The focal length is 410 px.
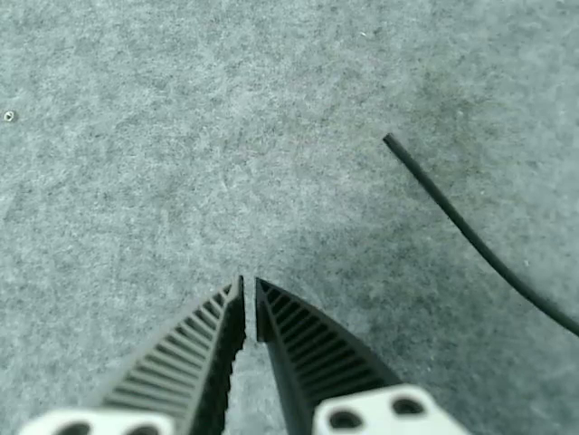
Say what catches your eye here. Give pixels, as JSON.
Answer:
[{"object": "black cable", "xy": [434, 194]}]

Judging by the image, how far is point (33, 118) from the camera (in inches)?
7.79

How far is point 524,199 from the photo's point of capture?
0.165 meters

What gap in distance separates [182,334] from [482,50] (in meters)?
0.175

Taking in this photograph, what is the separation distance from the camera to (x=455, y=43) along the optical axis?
0.186 metres

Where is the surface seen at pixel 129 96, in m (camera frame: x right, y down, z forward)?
(-0.075, -0.058, 0.195)

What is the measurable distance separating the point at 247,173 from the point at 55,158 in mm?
91

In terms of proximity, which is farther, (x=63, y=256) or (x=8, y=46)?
(x=8, y=46)

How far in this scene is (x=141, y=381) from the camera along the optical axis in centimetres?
8.4

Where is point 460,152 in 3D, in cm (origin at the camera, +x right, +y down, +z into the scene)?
(7.3, -2.8, 17.2)

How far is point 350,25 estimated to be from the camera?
19.3cm

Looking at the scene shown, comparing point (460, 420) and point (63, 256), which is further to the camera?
point (63, 256)

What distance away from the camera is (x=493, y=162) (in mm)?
170

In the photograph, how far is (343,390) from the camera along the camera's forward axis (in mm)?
81

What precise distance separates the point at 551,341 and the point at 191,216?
5.88 inches

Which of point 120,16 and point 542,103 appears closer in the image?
point 542,103

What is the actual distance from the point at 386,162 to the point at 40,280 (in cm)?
15.8

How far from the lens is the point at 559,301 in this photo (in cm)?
15.5
